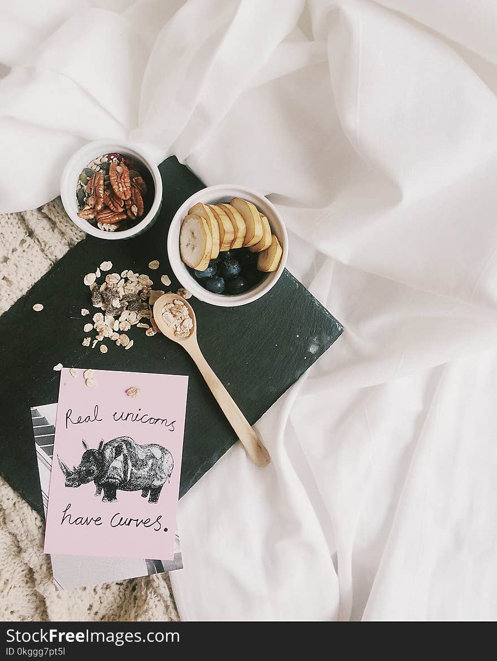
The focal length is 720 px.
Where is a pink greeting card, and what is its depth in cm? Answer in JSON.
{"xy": [116, 465], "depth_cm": 57.6}
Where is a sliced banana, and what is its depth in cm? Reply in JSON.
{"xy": [195, 242], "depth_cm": 51.6}
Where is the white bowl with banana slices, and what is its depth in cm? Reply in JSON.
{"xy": [228, 238], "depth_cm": 51.6}
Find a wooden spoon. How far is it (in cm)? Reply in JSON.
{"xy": [213, 381], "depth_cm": 57.3}
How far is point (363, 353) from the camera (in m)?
0.60
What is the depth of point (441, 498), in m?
0.60
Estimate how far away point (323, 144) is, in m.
0.57
